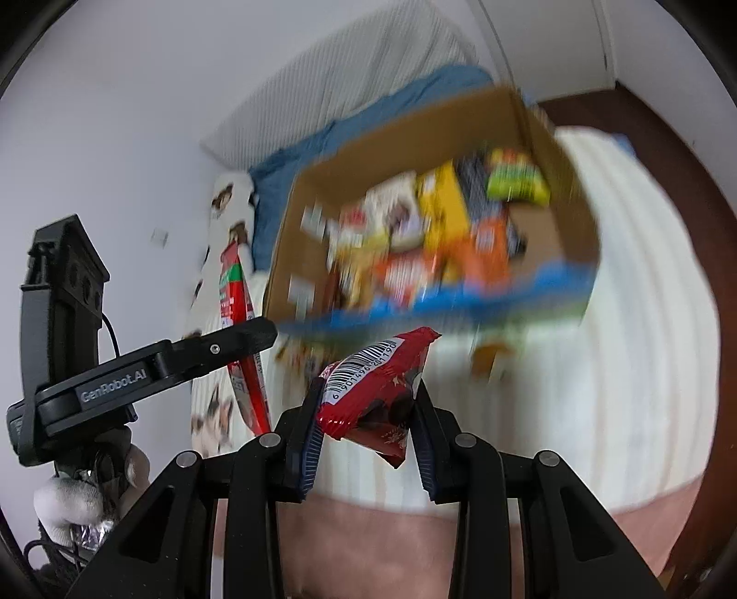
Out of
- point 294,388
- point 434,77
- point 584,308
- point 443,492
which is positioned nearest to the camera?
point 443,492

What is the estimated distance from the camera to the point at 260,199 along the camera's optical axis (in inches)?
52.78

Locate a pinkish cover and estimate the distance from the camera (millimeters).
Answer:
(369,544), 273 millimeters

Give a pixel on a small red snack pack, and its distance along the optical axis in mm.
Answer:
[377,401], 89 mm

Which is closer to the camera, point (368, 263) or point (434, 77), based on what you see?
point (368, 263)

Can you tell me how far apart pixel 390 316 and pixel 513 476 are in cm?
19.1

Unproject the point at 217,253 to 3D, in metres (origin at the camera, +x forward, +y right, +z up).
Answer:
(1.201, -0.688, 0.273)

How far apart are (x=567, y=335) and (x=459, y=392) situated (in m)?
0.121

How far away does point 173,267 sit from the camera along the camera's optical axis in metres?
1.098

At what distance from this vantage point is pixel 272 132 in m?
1.299

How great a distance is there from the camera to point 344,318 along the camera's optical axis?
0.883 feet

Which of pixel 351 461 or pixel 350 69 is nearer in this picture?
pixel 351 461

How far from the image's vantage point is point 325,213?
422mm

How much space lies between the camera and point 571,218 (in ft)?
0.642

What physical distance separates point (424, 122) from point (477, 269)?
0.201 meters

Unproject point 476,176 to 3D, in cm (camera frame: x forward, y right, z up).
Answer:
(28.6, 12.9, 15.6)

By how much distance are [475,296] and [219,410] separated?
48.9cm

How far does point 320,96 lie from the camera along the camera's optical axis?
1.133 meters

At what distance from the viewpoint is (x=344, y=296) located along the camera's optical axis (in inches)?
13.60
